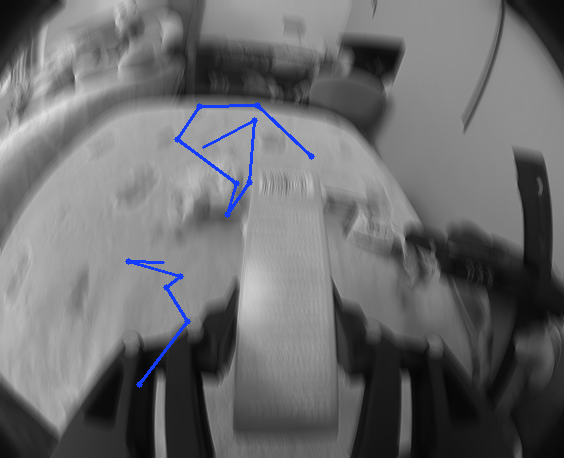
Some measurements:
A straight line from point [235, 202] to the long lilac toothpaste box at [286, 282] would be fourteen centimetres long.
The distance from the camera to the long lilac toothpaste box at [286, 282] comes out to ten centimetres.
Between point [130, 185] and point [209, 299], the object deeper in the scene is point [130, 185].
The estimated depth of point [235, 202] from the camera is twenty-two centimetres.
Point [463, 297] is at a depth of nineteen centimetres.
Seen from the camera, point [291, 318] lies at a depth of nine centimetres.
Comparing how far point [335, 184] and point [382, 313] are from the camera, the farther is point [335, 184].
